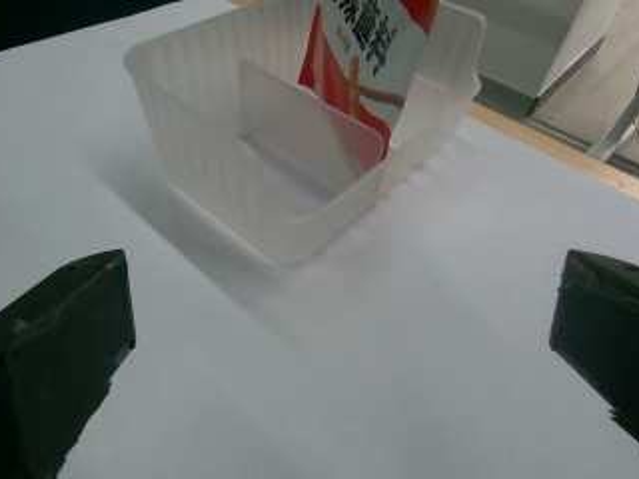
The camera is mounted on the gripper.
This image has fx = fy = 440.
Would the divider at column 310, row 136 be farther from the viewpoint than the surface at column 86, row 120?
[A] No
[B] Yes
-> A
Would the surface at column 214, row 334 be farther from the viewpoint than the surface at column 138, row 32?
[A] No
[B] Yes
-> A
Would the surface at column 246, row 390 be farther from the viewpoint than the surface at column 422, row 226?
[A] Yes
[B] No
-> B
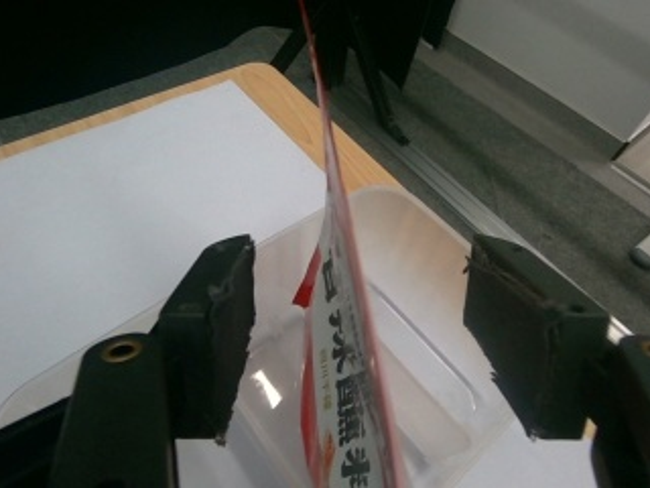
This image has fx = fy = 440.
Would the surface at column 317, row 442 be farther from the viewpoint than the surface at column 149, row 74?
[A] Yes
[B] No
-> B
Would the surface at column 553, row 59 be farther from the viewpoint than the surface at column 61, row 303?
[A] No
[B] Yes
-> B
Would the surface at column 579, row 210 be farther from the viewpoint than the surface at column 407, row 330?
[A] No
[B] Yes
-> B
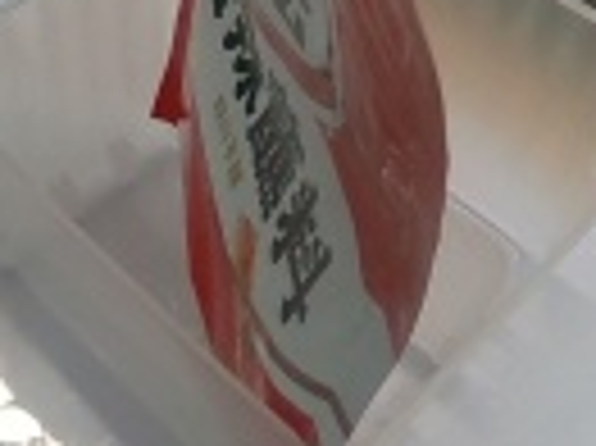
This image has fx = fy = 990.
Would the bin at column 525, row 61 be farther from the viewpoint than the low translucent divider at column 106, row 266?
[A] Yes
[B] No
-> A
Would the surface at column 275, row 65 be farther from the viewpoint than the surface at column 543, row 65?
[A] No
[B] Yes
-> A
